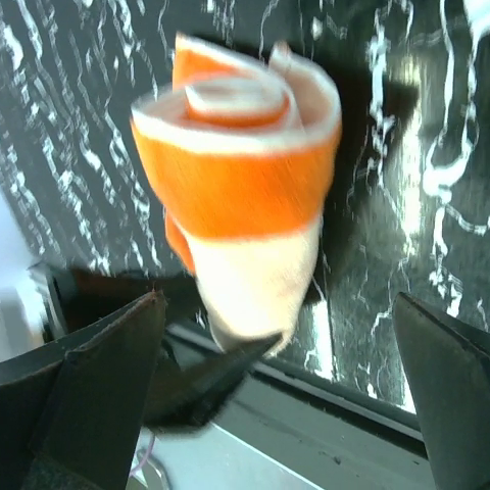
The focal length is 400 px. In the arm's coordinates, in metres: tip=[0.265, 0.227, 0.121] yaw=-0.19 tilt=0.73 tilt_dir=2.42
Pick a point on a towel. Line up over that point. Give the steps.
Towel: at (236, 142)
Where the gripper would land: (398, 205)
Gap right in the image ≈ -0.040 m
Gap up in the image ≈ 0.047 m
Image right, in the arm's axes = (cos(yaw), sin(yaw)) = (cos(-0.19), sin(-0.19)) = (0.982, -0.189)
Image up, in the arm's axes = (-sin(yaw), cos(yaw)) = (0.189, 0.982)
Move = gap right × image right + gap up × image up = -0.040 × (0.982, -0.189) + 0.047 × (0.189, 0.982) = (-0.030, 0.054) m
Goal = tip + move = (0.265, 0.227) + (-0.030, 0.054) = (0.235, 0.281) m
Length of the move = √((-0.030)² + 0.054²) = 0.062 m
Lined up before the move (within 0.02 m)? 0.062 ≥ 0.02, so no
